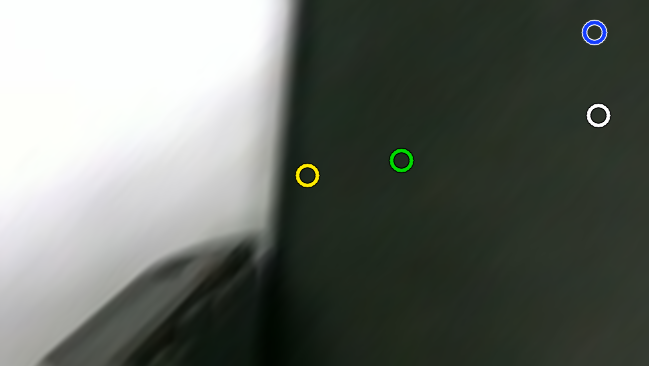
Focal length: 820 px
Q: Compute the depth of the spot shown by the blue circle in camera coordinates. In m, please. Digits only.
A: 0.088
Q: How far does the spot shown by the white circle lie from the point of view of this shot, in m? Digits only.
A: 0.085
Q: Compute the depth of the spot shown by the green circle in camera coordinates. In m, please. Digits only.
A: 0.089
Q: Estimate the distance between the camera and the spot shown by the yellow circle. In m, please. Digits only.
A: 0.093
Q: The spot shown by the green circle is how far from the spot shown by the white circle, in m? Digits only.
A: 0.022
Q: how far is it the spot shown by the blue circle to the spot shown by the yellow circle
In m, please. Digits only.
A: 0.035
